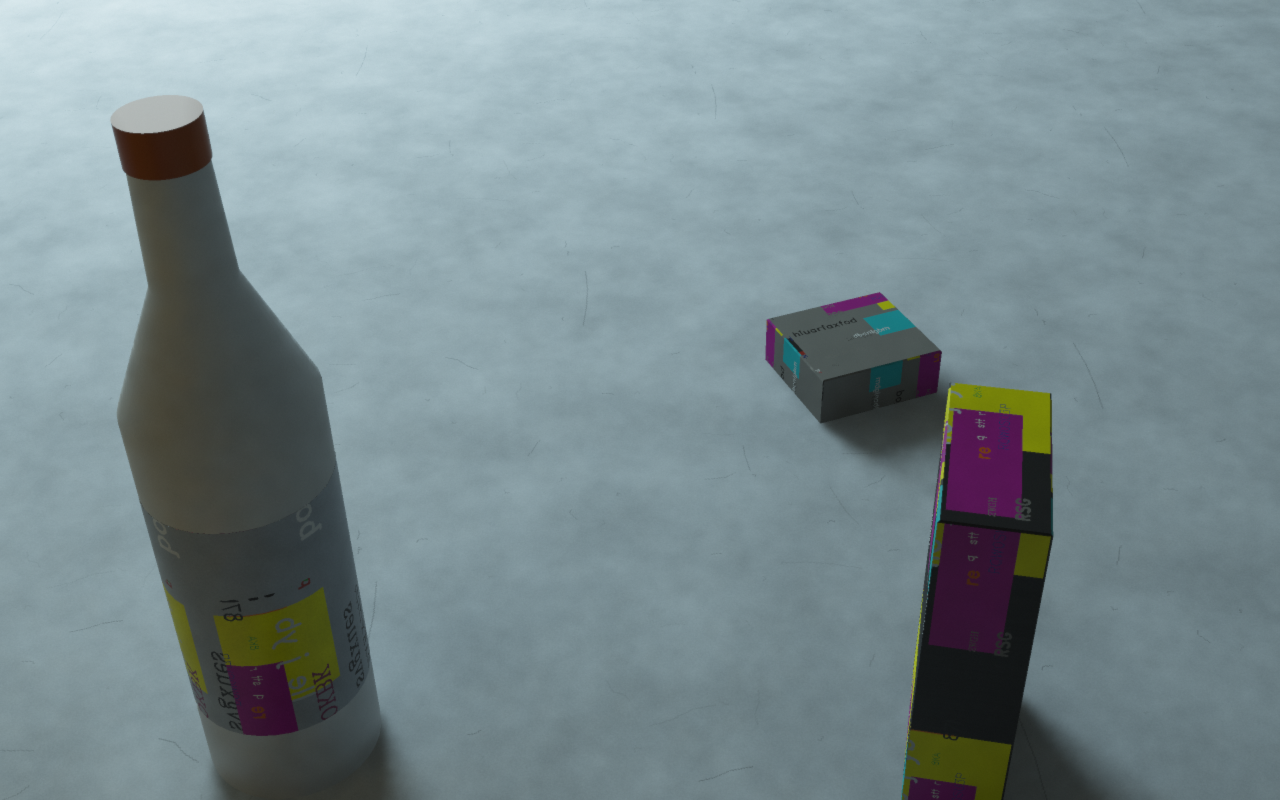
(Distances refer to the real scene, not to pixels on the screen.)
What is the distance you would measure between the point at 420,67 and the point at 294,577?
793 millimetres

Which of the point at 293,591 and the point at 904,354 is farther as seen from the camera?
the point at 904,354

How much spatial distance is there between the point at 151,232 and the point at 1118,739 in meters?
0.457

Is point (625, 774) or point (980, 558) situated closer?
point (980, 558)

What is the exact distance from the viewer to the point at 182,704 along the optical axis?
0.680 meters

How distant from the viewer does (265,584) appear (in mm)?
565

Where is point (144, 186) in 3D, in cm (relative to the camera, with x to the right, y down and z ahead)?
(-16.5, -7.1, 49.1)

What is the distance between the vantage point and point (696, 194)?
1.077 m

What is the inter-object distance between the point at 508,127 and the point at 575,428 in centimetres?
40.8

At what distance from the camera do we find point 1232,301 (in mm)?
945

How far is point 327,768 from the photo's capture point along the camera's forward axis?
24.91 inches

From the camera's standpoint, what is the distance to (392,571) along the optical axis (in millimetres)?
751

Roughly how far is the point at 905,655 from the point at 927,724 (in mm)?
112

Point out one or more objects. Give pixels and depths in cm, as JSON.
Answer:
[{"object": "bottle", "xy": [238, 483], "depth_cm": 53.6}]

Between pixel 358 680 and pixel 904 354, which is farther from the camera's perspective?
pixel 904 354

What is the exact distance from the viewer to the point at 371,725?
2.132 feet

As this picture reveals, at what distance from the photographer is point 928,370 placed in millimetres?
856

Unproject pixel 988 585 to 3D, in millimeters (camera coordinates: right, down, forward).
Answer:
(127, 68, 538)
